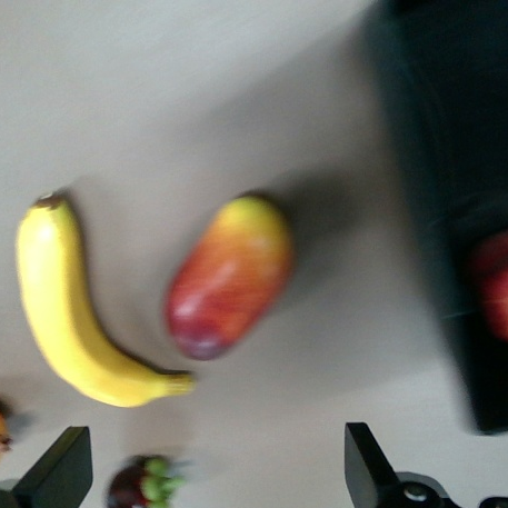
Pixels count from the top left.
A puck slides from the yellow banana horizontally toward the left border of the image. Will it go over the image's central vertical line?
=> No.
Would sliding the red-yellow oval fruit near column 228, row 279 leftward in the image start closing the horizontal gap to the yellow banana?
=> Yes.
